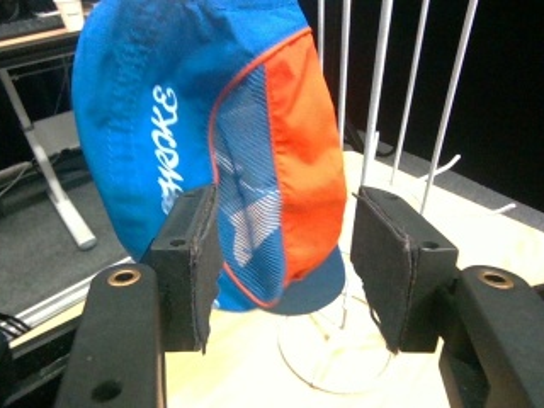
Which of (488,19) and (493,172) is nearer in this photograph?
(488,19)

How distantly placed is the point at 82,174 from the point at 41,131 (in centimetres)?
43.3

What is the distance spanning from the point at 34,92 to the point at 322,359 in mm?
1524

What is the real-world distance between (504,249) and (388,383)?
297 millimetres

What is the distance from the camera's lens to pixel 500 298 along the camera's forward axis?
6.8 centimetres

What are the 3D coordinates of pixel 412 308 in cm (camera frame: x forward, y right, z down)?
(8.0, 3.0, 2.2)

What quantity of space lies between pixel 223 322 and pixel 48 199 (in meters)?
1.56

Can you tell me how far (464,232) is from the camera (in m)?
0.59

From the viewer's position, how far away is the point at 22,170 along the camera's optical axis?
1.81m

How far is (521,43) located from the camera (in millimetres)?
1179

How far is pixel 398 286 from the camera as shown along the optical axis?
0.08 meters

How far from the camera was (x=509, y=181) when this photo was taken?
1.36 meters

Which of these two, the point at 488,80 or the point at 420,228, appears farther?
the point at 488,80

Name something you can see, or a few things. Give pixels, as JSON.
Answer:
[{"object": "cap", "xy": [174, 102]}]

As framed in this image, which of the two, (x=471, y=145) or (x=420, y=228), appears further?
(x=471, y=145)

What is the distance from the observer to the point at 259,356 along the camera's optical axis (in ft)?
1.40

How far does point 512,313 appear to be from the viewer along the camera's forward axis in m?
0.06

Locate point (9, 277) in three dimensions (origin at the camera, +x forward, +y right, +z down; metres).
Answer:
(1.295, -0.963, 0.271)
